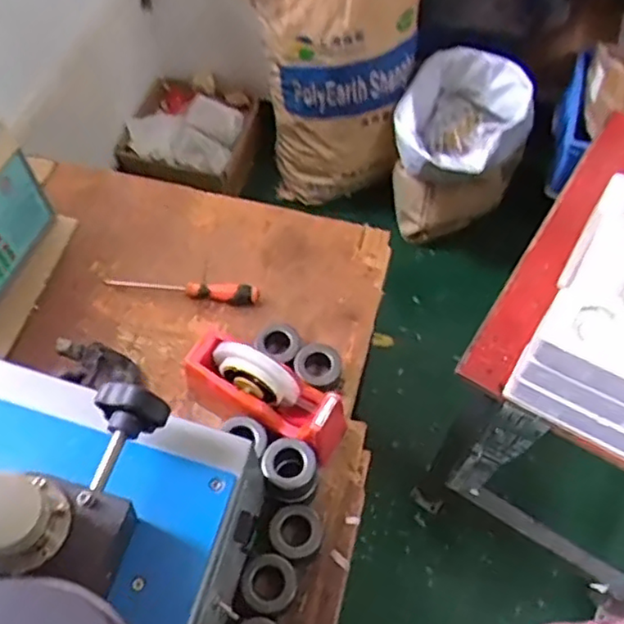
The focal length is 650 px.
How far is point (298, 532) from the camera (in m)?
0.726
